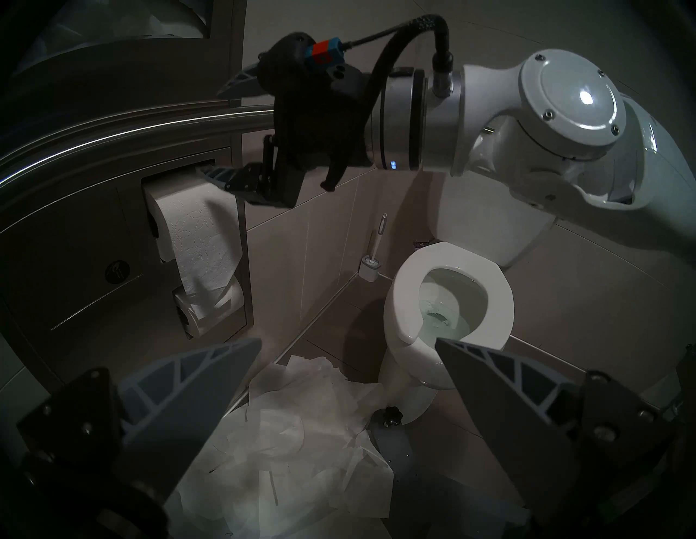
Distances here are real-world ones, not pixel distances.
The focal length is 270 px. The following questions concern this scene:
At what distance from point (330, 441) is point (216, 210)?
0.69 metres

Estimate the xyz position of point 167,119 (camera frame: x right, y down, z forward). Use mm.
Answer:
(-205, -172, 262)

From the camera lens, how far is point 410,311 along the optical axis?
662mm

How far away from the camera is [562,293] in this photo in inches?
41.43

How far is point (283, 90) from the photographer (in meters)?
0.16

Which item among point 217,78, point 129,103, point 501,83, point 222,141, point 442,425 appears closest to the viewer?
point 501,83

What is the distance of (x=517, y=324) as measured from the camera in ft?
4.05

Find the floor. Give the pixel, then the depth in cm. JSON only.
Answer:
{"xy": [341, 337], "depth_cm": 112.7}

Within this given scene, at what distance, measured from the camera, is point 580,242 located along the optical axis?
925mm

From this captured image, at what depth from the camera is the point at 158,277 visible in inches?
15.73

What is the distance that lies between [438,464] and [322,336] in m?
0.63

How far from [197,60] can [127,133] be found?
0.523 feet

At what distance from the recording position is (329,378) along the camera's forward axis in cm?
89.0

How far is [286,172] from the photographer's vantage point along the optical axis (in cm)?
21.1

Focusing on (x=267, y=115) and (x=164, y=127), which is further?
(x=267, y=115)

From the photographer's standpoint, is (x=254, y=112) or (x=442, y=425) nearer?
(x=254, y=112)

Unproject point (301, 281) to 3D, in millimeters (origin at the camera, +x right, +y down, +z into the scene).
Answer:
(-155, 39, 902)

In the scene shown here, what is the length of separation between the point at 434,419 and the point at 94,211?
1090 mm
